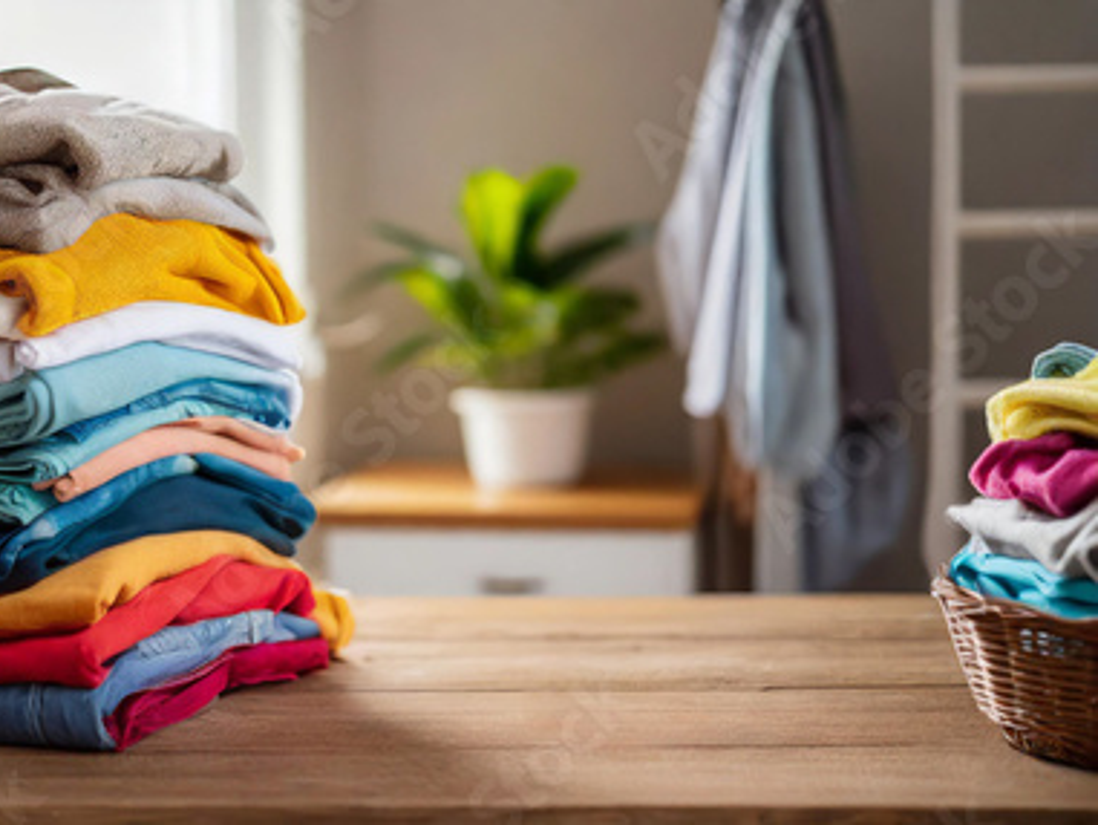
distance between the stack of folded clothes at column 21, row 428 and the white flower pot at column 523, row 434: 1.54 metres
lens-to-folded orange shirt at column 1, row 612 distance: 1.16 metres
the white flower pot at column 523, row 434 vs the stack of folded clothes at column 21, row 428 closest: the stack of folded clothes
